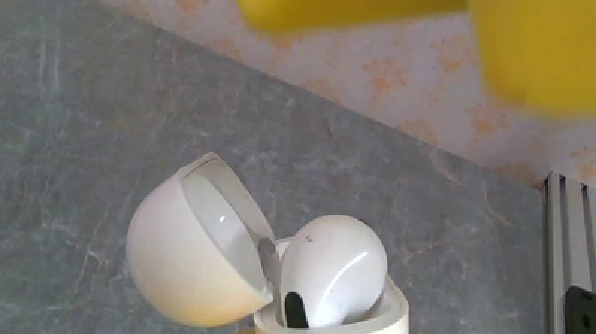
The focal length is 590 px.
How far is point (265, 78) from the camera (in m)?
0.726
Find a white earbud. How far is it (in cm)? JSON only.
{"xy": [333, 260], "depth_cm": 7.8}
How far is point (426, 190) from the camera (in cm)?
63.7
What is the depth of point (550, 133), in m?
0.724
